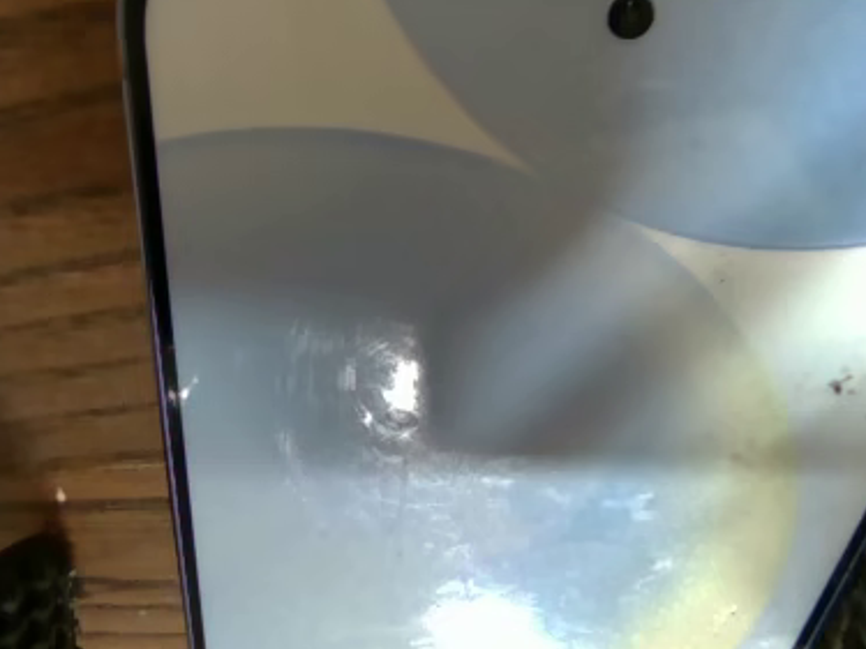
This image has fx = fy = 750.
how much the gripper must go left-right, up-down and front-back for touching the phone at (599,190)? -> right by 16 mm, then up by 53 mm, then back by 10 mm
